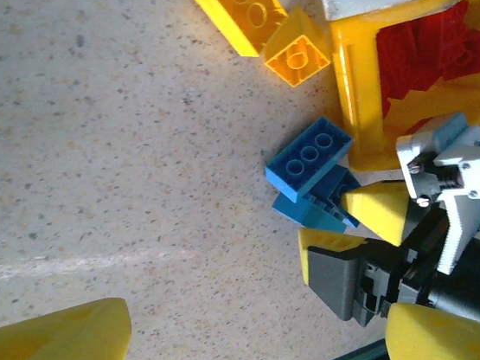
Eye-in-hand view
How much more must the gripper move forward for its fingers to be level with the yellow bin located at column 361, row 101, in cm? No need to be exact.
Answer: 18 cm
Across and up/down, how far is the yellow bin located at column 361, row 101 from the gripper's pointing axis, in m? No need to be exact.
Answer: right: 0.07 m, up: 0.02 m
